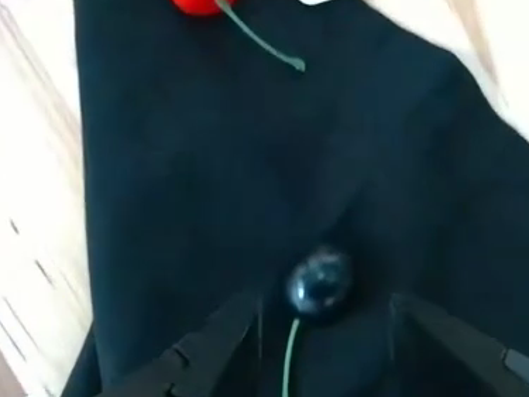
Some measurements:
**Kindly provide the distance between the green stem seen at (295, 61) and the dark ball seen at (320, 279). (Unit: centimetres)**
7.1 centimeters

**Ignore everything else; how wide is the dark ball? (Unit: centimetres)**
2.2 centimeters

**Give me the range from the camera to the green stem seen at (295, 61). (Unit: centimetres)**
14.8 centimeters

